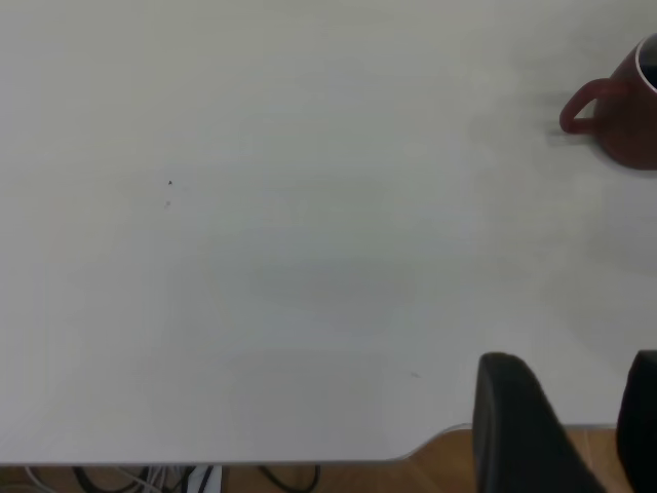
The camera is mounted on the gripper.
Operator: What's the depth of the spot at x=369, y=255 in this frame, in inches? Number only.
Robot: 20.9
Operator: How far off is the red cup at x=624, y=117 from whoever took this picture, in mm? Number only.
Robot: 522
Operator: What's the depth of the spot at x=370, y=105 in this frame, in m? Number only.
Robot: 0.599
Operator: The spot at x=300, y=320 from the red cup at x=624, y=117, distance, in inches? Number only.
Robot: 12.4
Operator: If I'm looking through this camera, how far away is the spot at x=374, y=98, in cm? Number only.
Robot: 60.3
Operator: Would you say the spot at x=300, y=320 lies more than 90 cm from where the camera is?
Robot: No.
